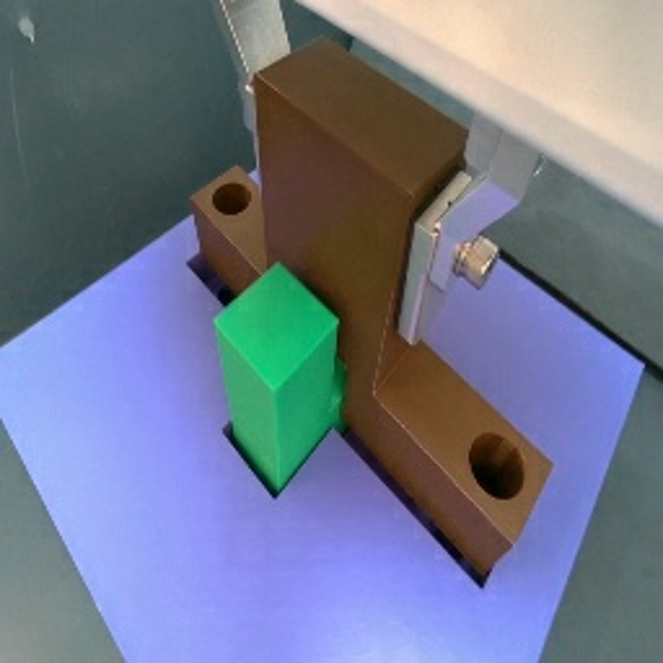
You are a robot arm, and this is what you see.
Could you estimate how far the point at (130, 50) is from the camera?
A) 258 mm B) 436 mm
A) 258 mm
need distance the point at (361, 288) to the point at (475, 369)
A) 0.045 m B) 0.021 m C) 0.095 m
C) 0.095 m
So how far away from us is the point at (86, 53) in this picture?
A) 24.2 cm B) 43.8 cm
A) 24.2 cm
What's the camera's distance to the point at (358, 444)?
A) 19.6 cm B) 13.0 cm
A) 19.6 cm
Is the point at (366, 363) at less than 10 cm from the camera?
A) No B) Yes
A) No
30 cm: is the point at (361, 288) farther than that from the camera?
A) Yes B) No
B) No
